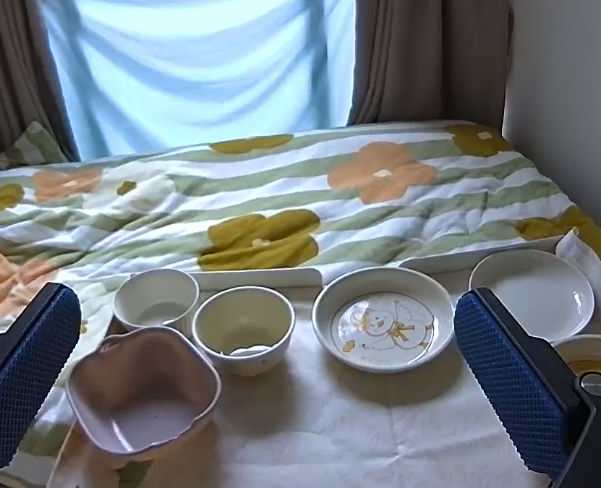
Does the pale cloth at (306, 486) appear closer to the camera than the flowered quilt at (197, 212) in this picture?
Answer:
yes
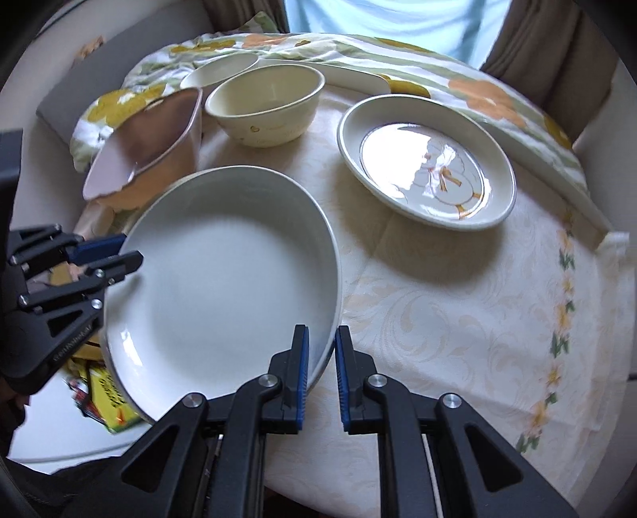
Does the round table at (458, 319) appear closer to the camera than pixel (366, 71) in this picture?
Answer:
yes
